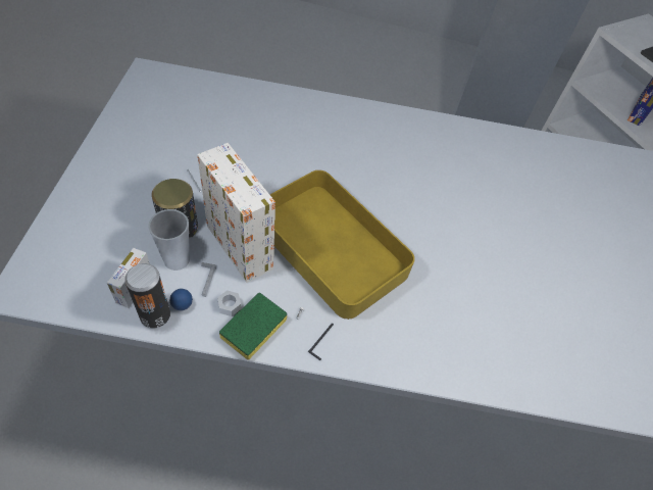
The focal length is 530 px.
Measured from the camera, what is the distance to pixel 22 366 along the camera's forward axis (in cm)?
173.0

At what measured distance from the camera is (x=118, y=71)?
262.2 cm

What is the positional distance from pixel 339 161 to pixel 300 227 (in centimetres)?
21.4

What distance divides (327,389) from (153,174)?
974 millimetres

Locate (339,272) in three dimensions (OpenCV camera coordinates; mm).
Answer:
(25, 53, 1043)

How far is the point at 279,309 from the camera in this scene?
95.8 cm

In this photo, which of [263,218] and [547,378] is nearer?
[263,218]

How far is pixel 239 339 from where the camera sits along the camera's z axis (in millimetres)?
917

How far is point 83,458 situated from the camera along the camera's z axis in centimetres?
158.8

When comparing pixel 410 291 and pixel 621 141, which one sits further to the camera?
pixel 621 141

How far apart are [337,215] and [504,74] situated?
4.330 ft

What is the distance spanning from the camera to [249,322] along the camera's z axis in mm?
938

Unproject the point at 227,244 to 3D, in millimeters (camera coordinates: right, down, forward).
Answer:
(-188, -1, 1009)

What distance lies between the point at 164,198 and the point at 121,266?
0.474ft

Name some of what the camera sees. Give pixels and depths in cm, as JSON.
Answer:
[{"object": "can", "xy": [148, 295], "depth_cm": 84.9}, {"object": "sponge", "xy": [253, 326], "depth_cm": 93.4}, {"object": "nut", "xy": [227, 297], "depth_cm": 97.7}, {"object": "ball", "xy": [181, 299], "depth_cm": 93.7}]

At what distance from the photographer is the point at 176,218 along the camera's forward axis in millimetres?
970

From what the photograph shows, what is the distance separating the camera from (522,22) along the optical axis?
1911mm

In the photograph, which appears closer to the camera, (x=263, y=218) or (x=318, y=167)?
(x=263, y=218)
